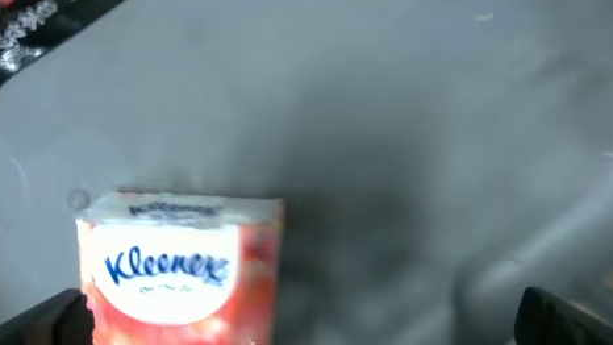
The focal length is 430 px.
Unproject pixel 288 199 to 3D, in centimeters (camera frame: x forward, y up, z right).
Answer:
(13.4, -0.8, -0.6)

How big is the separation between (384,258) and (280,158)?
0.048 meters

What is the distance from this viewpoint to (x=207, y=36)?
12.0 centimetres

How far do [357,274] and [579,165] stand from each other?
8.2cm

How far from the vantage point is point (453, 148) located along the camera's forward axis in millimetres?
135

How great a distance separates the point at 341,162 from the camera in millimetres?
133

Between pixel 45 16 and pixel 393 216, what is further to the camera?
pixel 393 216

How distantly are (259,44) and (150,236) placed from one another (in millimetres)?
61

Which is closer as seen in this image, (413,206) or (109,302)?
(109,302)

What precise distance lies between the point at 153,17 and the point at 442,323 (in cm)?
13.5

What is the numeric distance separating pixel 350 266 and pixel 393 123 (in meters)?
0.049

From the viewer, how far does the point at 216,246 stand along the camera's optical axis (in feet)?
0.354

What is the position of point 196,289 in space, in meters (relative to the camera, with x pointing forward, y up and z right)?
(0.109, -0.030, -0.028)

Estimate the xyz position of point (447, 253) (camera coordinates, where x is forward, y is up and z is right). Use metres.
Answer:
(0.144, -0.027, 0.047)

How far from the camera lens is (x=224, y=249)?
0.108 m

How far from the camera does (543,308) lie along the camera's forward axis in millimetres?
85

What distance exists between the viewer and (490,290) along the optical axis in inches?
5.82

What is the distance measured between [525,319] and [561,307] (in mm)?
13

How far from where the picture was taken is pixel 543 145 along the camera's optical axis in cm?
13.8

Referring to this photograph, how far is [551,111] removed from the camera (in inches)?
5.34
